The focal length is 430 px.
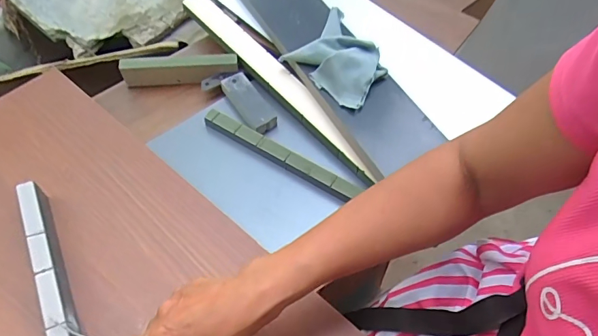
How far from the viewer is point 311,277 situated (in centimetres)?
32.5

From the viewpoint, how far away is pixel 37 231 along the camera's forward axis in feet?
1.41

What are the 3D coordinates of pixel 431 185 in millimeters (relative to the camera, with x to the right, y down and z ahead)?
(105, 14, 339)

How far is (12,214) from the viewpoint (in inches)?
18.70

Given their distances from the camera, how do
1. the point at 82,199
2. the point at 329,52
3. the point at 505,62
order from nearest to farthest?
the point at 82,199 → the point at 329,52 → the point at 505,62

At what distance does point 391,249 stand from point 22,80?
1.848 ft

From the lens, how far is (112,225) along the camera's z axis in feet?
1.54

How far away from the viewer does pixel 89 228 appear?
46.8 cm

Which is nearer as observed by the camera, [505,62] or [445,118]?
[445,118]

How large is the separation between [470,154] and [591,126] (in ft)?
0.36

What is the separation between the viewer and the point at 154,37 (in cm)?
143.6

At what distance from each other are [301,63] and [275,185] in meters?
0.16

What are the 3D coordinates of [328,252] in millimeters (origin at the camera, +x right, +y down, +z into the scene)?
(23, 65, 330)

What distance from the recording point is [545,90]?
27.5 cm

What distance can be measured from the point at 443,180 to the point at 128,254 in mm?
320

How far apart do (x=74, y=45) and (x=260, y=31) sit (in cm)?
107.3

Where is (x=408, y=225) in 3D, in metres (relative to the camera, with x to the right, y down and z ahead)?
(0.086, 0.045, 0.336)

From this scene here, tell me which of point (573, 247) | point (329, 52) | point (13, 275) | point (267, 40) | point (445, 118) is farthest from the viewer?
point (445, 118)

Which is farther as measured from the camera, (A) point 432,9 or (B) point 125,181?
(A) point 432,9

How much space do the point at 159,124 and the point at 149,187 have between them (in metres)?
0.10

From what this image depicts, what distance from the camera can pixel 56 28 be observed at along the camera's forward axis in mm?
1462

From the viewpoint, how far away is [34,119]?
21.62 inches

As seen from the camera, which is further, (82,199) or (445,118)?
(445,118)
